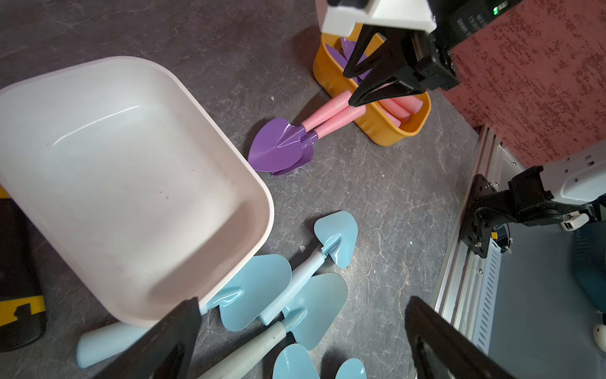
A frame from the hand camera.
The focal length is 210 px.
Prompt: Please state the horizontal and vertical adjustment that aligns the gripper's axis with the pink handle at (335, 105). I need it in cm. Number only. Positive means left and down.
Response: -5.9, -4.2

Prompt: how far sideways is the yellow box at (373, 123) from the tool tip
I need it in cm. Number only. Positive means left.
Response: -13.4

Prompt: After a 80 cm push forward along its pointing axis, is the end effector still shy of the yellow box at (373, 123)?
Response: no

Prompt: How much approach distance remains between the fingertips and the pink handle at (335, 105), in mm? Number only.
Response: 314

